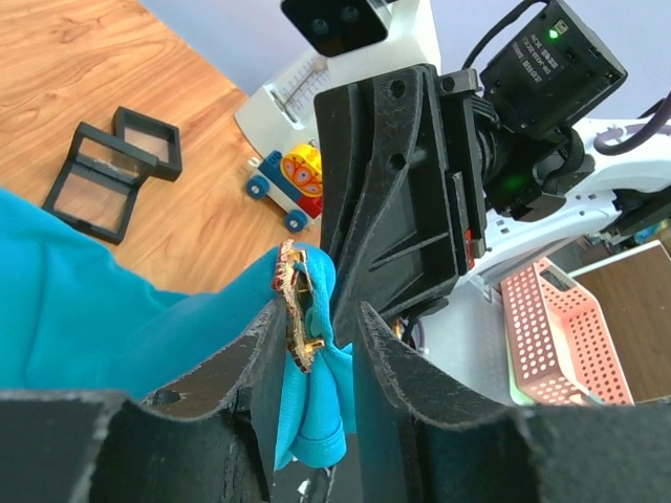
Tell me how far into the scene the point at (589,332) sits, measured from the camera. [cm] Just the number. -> 88.2
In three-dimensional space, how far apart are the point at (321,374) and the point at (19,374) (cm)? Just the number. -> 26.1
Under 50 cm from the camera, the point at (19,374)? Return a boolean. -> True
